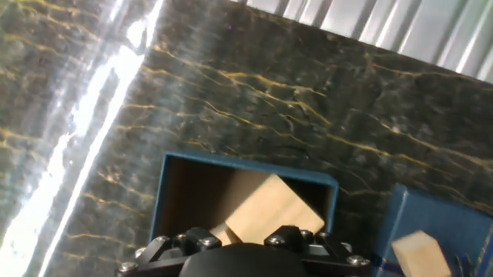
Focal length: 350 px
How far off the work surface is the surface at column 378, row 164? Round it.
0 centimetres
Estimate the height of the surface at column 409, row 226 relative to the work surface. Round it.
3 centimetres
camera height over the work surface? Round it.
35 centimetres
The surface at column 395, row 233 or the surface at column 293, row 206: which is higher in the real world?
the surface at column 293, row 206
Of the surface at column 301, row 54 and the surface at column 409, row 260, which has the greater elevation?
the surface at column 409, row 260
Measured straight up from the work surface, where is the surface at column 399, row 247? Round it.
6 centimetres
